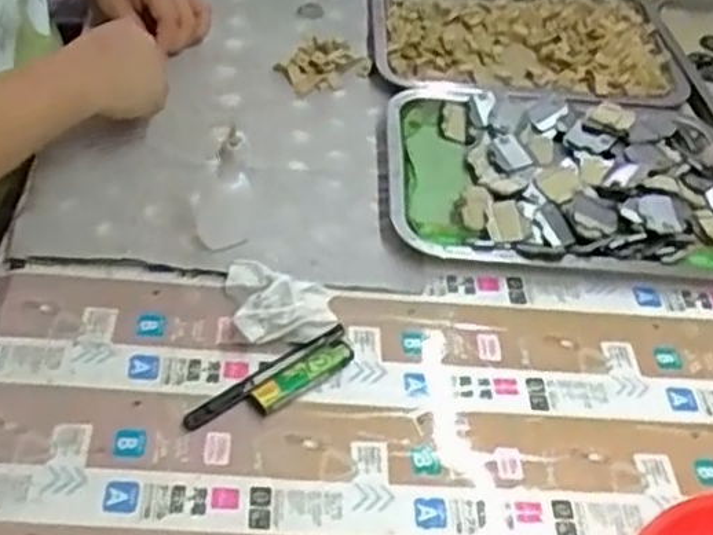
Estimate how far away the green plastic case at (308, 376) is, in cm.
61.0
